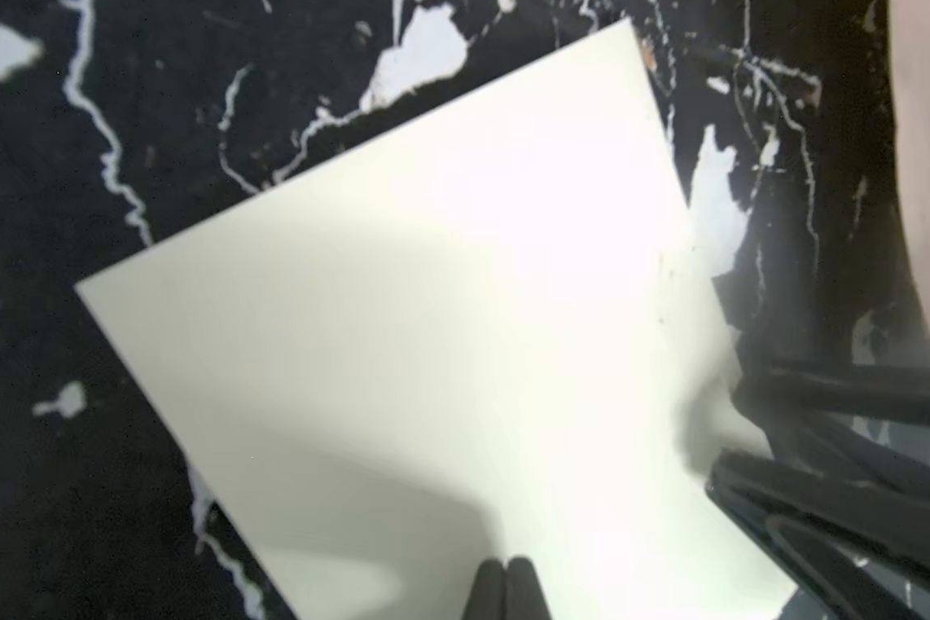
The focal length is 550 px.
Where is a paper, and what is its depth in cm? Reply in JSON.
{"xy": [424, 353], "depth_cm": 9.4}
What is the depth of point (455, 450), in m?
0.097
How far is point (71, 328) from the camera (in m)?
0.073
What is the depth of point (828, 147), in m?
0.148
